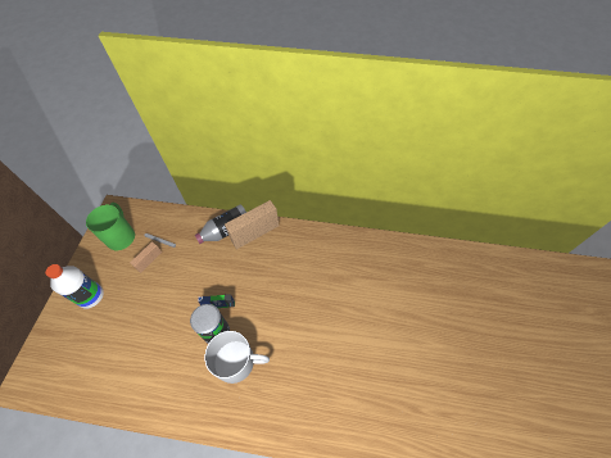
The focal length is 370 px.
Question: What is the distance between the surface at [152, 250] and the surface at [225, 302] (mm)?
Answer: 259 mm

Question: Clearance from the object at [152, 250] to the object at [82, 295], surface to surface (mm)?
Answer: 92 mm

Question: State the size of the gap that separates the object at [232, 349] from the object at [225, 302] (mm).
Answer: 84 mm

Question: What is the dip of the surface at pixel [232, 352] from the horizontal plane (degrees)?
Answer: 0 deg

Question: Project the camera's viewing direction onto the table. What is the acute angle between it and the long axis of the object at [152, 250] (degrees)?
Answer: 38 deg

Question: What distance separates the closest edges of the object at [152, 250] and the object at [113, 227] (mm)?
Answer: 72 mm

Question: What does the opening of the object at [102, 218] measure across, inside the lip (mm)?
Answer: 81 mm

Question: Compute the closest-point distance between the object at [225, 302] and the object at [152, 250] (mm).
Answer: 203 mm

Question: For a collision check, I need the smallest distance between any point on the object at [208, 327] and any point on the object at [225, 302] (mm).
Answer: 27 mm

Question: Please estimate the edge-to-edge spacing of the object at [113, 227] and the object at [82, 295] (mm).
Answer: 99 mm

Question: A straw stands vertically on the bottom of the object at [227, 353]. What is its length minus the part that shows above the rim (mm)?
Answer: 84 mm

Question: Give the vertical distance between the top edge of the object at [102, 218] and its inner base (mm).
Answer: 104 mm

